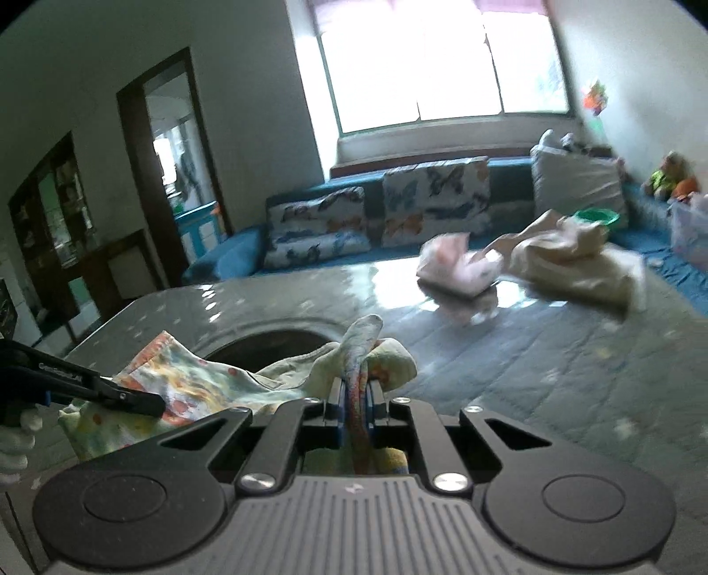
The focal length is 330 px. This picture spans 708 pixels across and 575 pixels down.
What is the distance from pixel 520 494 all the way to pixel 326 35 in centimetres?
316.4

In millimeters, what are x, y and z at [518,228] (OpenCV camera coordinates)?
(908, -424, 1626)

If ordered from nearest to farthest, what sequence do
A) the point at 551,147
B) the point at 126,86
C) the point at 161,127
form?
the point at 551,147 → the point at 126,86 → the point at 161,127

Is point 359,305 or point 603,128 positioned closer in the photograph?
point 359,305

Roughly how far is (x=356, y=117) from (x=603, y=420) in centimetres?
283.5

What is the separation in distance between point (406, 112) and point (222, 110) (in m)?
1.47

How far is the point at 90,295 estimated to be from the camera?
2498mm

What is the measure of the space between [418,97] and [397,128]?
1.250ft

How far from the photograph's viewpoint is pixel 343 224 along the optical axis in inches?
73.75

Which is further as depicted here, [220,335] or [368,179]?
[368,179]

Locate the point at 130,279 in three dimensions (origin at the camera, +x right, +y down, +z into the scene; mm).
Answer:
(-2190, -254, 2659)

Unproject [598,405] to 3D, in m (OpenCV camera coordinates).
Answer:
(0.216, 0.089, 0.221)

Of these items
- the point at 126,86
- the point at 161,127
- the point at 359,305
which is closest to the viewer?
the point at 359,305

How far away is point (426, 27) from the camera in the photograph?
195.6 centimetres

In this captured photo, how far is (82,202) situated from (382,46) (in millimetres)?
3393

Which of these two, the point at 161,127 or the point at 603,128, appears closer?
the point at 603,128

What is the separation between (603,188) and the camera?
1.39 m

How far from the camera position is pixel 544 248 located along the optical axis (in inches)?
17.04

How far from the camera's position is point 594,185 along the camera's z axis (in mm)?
1411

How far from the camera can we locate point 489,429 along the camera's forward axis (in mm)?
73

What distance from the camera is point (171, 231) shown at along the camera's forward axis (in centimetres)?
260.9

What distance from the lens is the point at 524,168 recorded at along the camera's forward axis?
1637 mm

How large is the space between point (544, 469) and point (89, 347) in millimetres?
834
